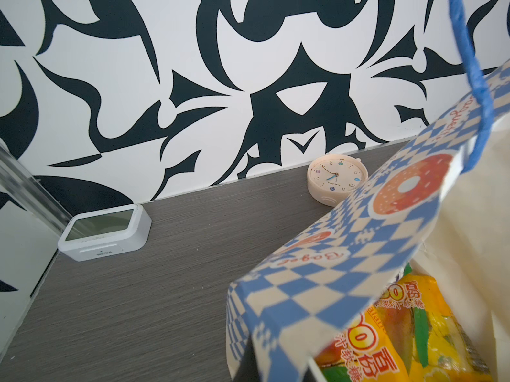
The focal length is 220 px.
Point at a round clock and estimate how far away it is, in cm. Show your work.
Location: (338, 178)
Opposite edges: (310, 195), (355, 157)
Apparent size = √((355 − 310)² + (195 − 157)²) = 59 px
Real size ≈ 13.5 cm
Depth = focal length × real size / apparent size = 220 × 13.5 / 59 = 50.3 cm
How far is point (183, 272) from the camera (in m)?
0.369
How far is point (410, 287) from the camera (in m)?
0.284
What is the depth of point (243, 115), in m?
0.481
